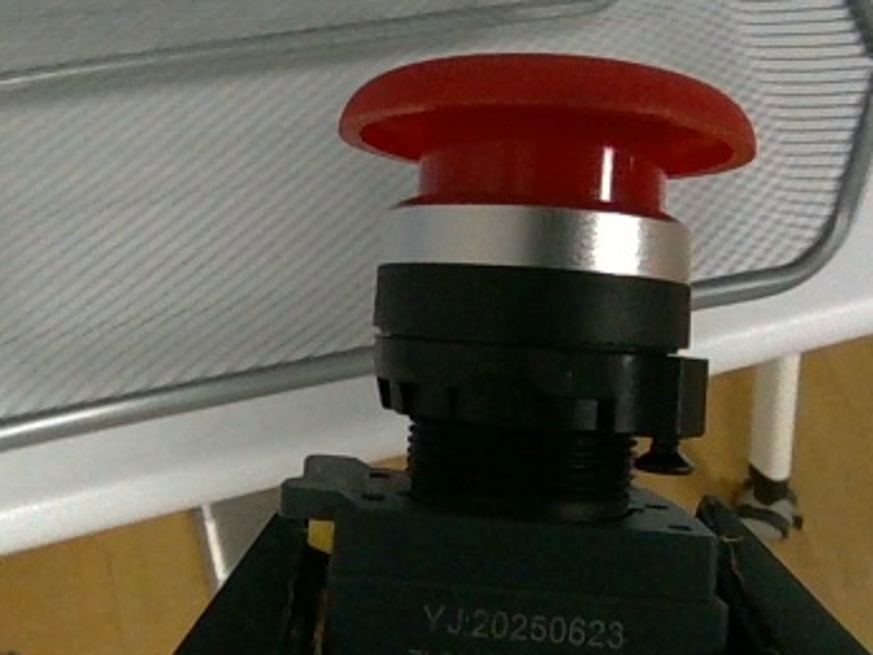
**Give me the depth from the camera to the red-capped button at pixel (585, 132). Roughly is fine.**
~8cm

